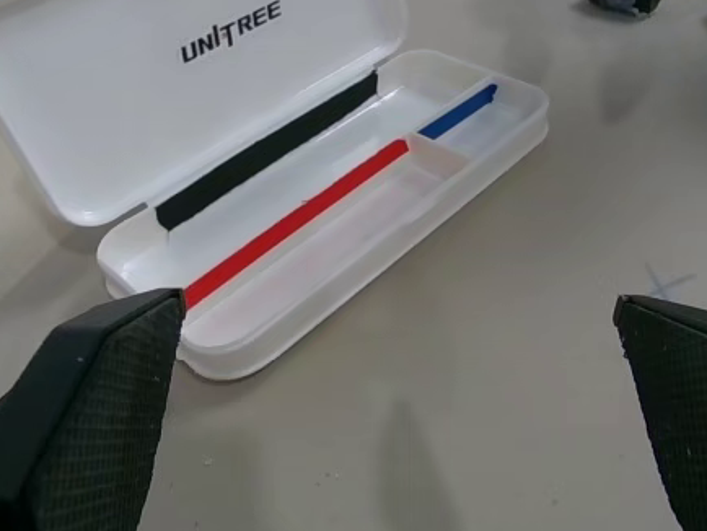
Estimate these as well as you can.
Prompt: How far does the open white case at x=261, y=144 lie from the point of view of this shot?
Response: 28.1 cm

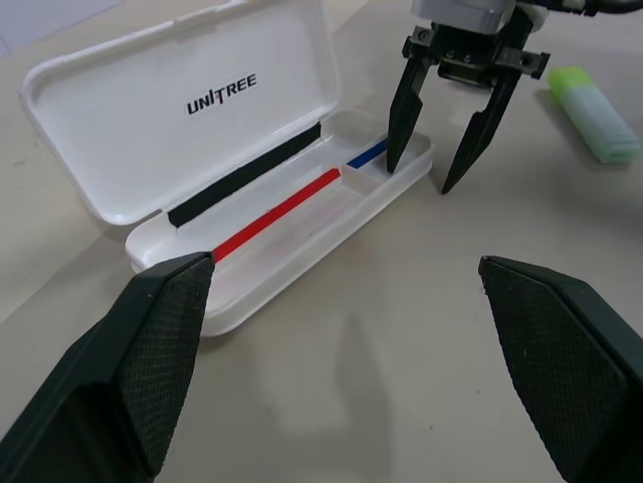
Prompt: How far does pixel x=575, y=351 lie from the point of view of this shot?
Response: 6.7 cm

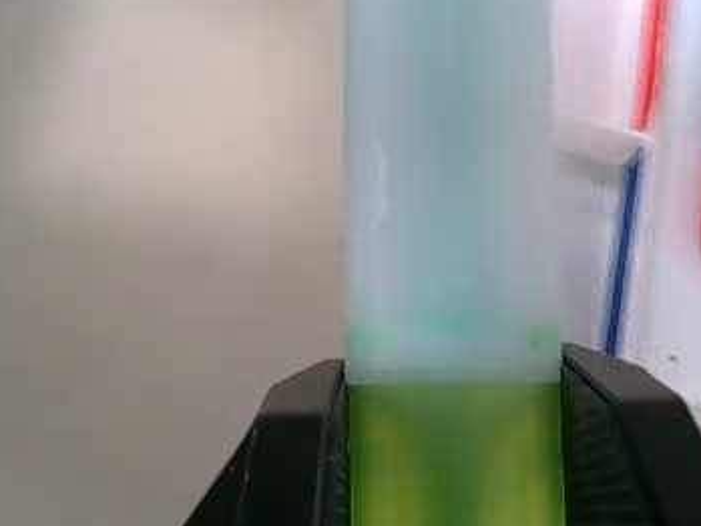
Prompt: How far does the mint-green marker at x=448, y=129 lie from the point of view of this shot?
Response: 8.9 cm

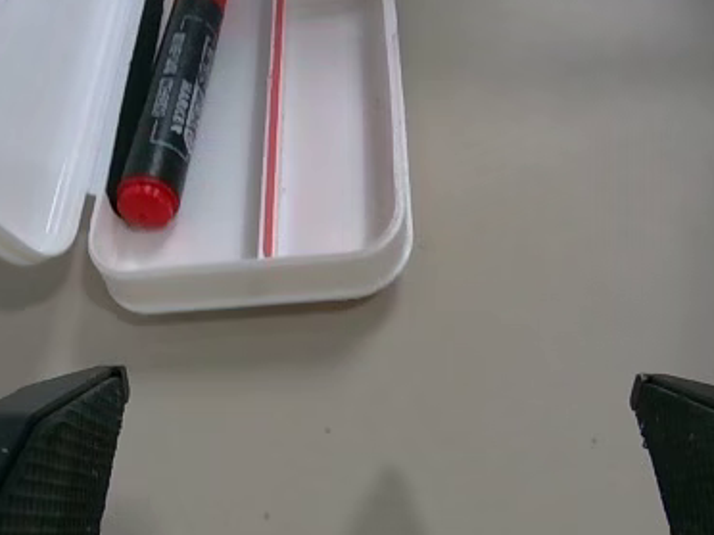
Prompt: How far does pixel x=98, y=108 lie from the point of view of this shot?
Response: 23.2 cm

